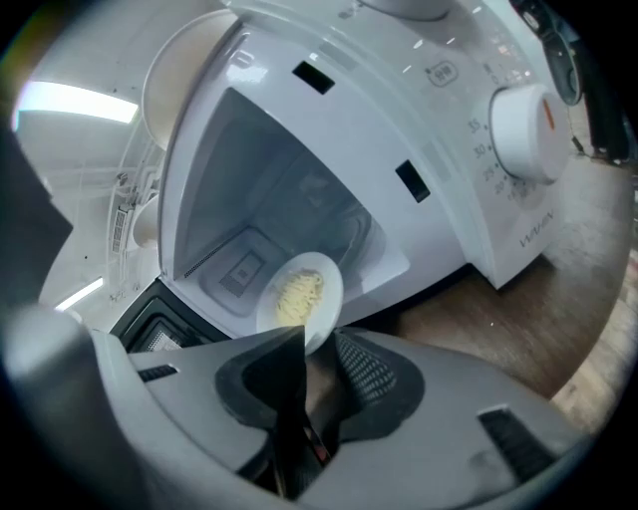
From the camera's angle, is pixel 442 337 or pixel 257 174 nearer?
pixel 442 337

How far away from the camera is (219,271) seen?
276 millimetres

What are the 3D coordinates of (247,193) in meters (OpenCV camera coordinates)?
(-0.138, -0.113, 0.258)

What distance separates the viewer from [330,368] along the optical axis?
0.464ft

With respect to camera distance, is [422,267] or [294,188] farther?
[294,188]

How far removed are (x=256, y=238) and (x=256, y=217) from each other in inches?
2.23

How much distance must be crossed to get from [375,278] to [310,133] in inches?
4.45

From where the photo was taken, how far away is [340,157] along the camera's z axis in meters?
0.07

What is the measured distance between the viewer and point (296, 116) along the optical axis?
0.06 metres

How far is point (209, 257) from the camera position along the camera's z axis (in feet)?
0.84

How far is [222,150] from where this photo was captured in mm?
101

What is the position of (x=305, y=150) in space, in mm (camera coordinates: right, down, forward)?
(-31, -209, 272)

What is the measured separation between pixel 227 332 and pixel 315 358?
0.533 feet

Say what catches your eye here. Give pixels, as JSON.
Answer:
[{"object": "plate", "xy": [300, 298]}]

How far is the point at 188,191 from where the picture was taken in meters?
0.10

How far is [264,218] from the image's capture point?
0.38m

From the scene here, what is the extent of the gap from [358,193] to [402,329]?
121mm

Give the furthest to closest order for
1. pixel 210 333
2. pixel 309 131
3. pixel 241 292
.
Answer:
pixel 241 292 > pixel 210 333 > pixel 309 131
